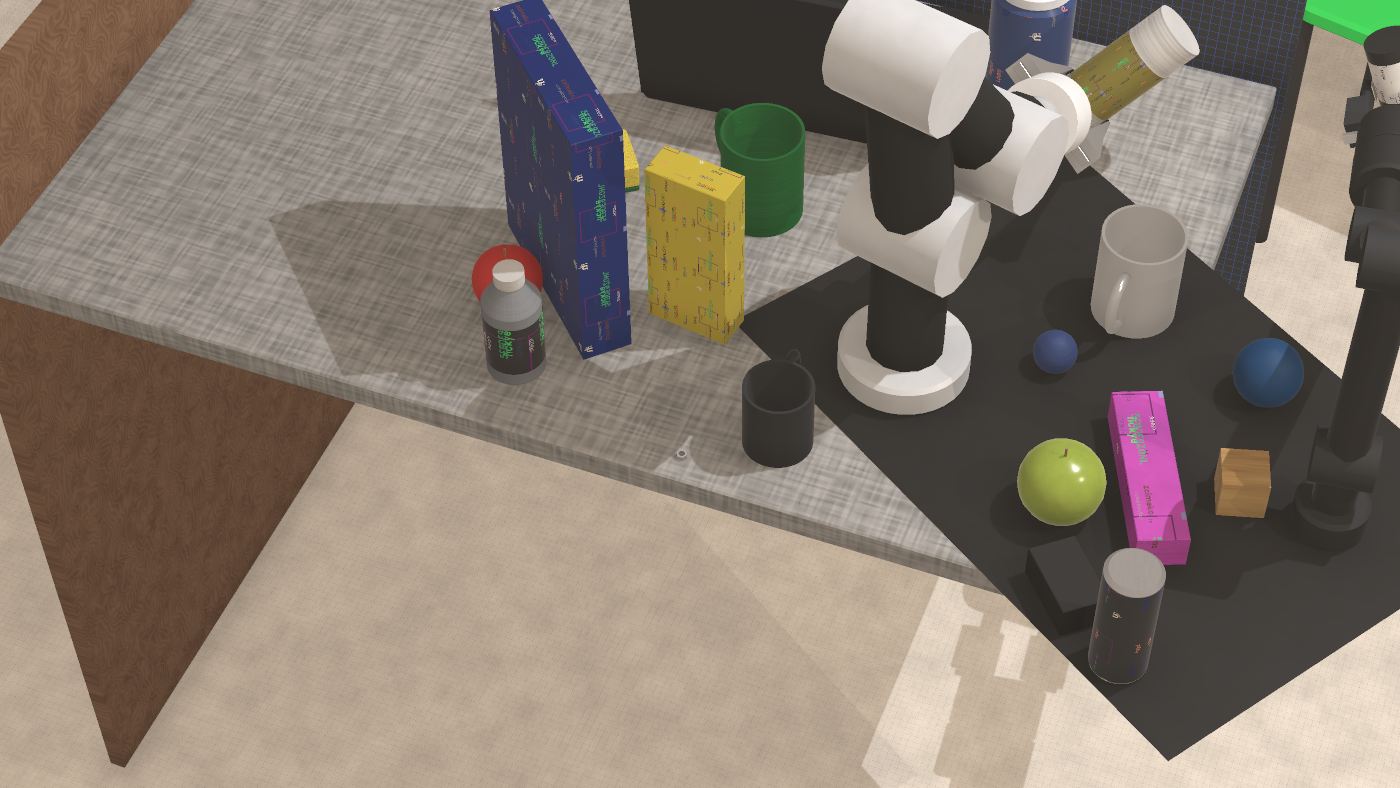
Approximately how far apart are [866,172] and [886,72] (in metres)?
0.22

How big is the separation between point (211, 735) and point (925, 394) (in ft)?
4.16

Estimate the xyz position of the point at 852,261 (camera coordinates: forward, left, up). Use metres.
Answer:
(2.653, -0.154, 0.134)

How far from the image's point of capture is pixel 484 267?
257.0cm

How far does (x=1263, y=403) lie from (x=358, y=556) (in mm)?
1454

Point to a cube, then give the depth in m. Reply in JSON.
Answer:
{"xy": [1242, 483], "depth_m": 2.400}

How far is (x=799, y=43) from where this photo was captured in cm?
265.5

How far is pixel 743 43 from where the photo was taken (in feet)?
8.80

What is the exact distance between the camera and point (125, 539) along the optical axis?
3135mm

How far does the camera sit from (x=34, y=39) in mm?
2631

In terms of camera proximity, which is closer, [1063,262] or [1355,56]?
[1063,262]

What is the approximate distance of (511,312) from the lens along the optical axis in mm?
2476

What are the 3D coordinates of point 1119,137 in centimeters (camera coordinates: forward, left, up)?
(277.1, -44.3, 27.1)

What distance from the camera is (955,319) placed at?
100.43 inches

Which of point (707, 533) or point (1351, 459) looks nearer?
point (1351, 459)

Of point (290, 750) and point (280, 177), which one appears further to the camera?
point (290, 750)

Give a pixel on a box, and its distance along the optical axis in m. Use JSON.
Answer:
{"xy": [563, 175], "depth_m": 2.410}

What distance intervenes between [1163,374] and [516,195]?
66.1cm

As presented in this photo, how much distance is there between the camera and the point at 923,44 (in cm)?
217.1
